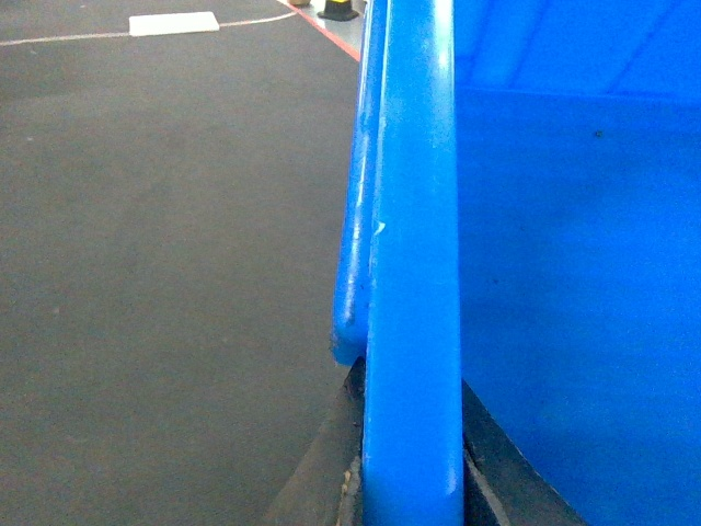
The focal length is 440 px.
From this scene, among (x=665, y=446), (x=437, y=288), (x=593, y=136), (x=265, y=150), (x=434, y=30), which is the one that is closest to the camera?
(x=437, y=288)

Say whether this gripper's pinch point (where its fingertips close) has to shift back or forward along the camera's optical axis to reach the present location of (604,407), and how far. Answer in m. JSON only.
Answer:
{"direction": "forward", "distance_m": 0.123}

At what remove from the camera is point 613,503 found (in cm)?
20.3

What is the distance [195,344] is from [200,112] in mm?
597

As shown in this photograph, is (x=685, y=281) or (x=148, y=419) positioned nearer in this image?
(x=685, y=281)

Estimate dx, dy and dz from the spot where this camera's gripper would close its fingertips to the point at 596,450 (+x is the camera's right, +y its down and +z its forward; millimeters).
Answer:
(106, 64, 114)

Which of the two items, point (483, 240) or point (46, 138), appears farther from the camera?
point (46, 138)

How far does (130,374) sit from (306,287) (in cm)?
18.3

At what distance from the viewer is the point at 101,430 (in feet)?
1.159

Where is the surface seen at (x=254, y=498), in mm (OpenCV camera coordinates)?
(-79, 166, 325)

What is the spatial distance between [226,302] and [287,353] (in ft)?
0.303

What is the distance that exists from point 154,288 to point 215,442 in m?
0.194

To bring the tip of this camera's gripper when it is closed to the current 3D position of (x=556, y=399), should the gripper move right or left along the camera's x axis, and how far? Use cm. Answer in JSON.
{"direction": "right", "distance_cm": 9.1}

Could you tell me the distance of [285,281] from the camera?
0.479 meters

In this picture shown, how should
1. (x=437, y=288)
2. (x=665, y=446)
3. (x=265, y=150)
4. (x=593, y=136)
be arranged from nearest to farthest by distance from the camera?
(x=437, y=288) → (x=665, y=446) → (x=593, y=136) → (x=265, y=150)

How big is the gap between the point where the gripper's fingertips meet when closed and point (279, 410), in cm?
30.0

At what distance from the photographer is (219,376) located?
39.3 centimetres

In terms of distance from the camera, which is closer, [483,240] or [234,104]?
[483,240]

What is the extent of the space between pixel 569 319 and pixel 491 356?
0.162 ft

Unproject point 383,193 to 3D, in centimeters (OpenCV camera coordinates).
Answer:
(0.4, -1.5, 8.2)

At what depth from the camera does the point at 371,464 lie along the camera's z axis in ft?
0.219

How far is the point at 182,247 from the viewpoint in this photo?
0.532 m

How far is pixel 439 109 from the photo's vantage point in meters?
0.090

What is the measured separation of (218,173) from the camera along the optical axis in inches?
26.35

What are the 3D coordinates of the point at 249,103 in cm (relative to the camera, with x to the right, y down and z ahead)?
(-22.2, -33.7, 87.7)

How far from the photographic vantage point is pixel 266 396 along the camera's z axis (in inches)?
15.05

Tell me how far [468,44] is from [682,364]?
8.36 inches
